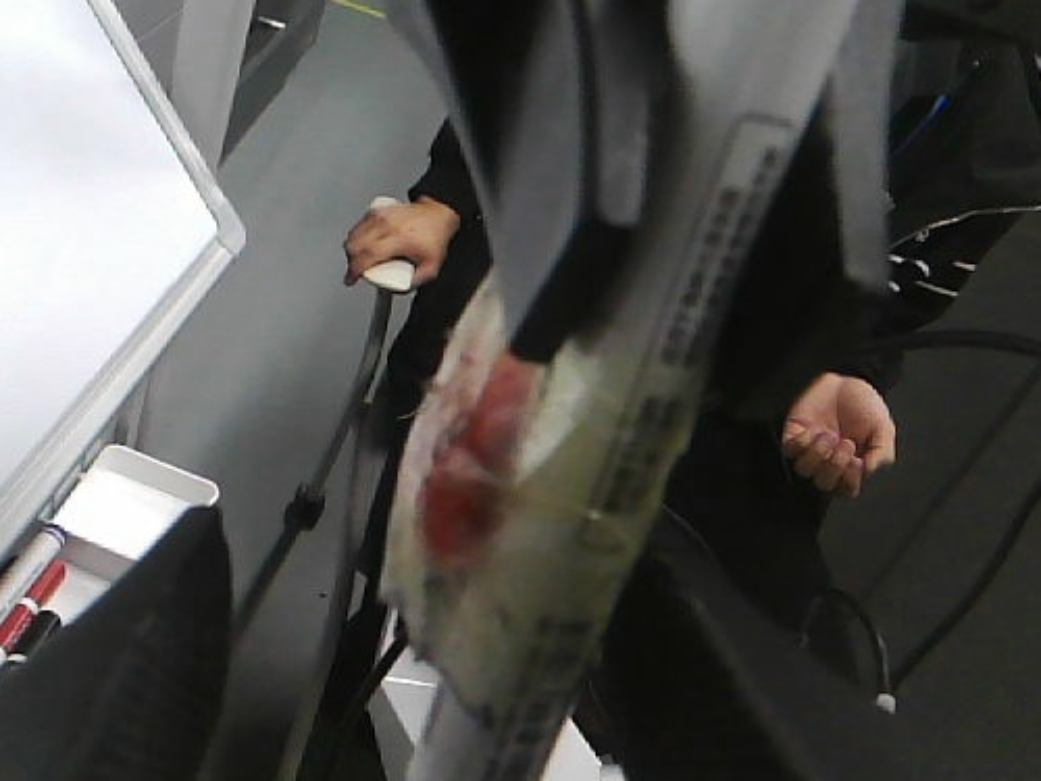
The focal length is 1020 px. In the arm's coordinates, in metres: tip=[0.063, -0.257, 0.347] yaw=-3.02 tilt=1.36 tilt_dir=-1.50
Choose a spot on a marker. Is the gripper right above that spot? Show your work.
Marker: at (594, 521)
Going straight down, the gripper lands at: (424, 581)
Error right in the picture: about 0.008 m
Error up in the picture: about -0.016 m (as if seen from straight overhead; perspective puts the point's pixel above the landing spot)
Picture right, in the arm's axes = (cos(yaw), sin(yaw)) = (cos(-3.02), sin(-3.02)) = (-0.993, -0.121)
Picture up, in the arm's axes = (-sin(yaw), cos(yaw)) = (0.121, -0.993)
Move = error right * picture right + error up * picture up = 0.008 * (-0.993, -0.121) + (-0.016) * (0.121, -0.993) = (-0.010, 0.015) m
Target = tip + move = (0.063, -0.257) + (-0.010, 0.015) = (0.053, -0.242) m
Length of the move = sqrt((-0.010)^2 + 0.015^2) = 0.018 m
Lined up (within 0.02 m)? 0.018 < 0.02, so yes
